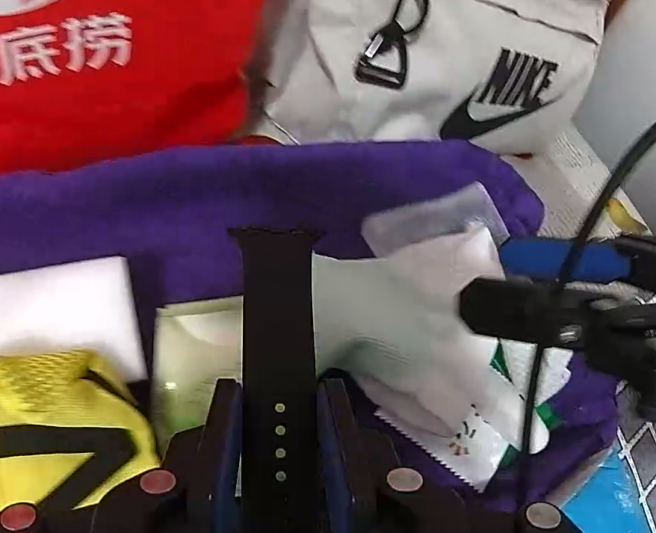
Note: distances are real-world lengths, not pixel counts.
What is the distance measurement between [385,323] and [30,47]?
0.197 m

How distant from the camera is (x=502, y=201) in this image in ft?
0.902

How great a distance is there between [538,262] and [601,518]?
4.78 inches

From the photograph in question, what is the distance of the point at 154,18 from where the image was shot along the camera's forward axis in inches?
6.66

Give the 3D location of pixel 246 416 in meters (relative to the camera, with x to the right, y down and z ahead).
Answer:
(-0.021, 0.040, 0.116)

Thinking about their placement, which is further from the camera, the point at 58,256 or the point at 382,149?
the point at 382,149

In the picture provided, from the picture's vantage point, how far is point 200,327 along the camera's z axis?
174 mm

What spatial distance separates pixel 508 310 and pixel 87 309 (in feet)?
0.488

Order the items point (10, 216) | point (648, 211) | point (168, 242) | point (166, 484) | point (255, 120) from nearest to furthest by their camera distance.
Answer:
point (166, 484) → point (10, 216) → point (168, 242) → point (255, 120) → point (648, 211)

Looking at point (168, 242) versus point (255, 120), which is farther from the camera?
point (255, 120)

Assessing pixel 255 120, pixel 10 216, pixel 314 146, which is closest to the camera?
pixel 10 216

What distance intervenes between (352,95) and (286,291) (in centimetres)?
15.6

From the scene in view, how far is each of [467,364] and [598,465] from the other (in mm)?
85

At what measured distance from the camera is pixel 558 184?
384mm

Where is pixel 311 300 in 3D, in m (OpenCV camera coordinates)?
(-0.005, 0.010, 0.137)

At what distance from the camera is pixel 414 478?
0.081 metres

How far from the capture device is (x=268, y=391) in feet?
0.395

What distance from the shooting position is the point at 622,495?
16.6 cm

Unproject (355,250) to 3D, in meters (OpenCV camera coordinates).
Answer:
(0.015, -0.009, 0.257)

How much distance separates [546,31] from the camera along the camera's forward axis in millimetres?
284

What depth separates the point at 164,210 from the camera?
223 millimetres

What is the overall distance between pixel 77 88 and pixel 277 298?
143mm

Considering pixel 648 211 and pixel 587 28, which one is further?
pixel 648 211
